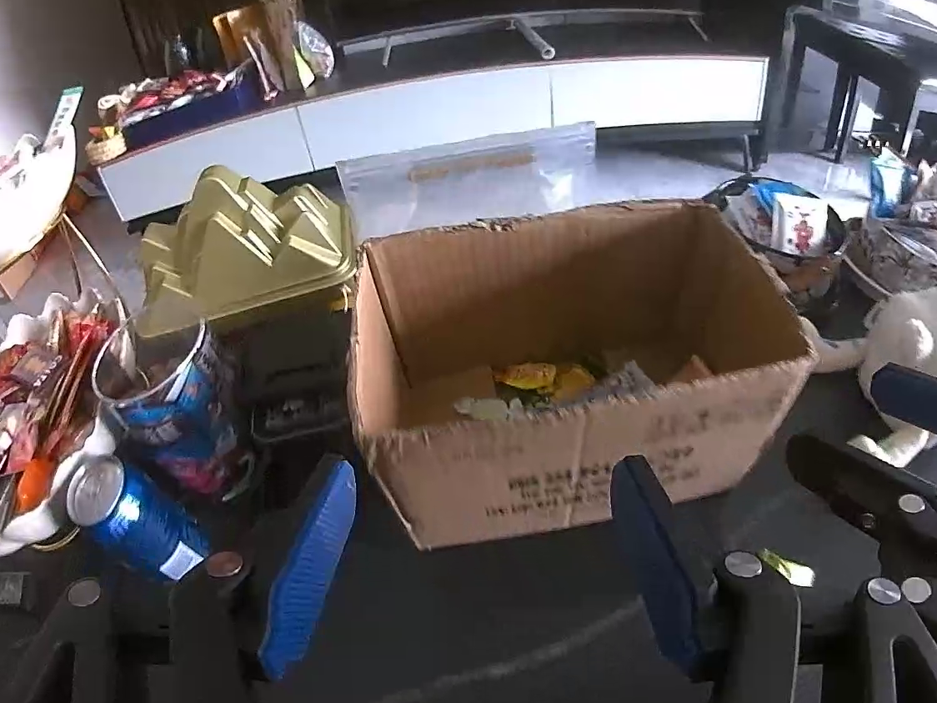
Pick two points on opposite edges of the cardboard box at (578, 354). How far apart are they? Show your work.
Actual span: about 20.2 cm
Endpoints: (558, 214), (603, 520)
Span in the image = sqrt((603 - 558)^2 + (520 - 214)^2) = 309 px
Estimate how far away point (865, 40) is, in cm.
116.3
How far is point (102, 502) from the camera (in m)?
0.244
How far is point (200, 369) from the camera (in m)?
0.296
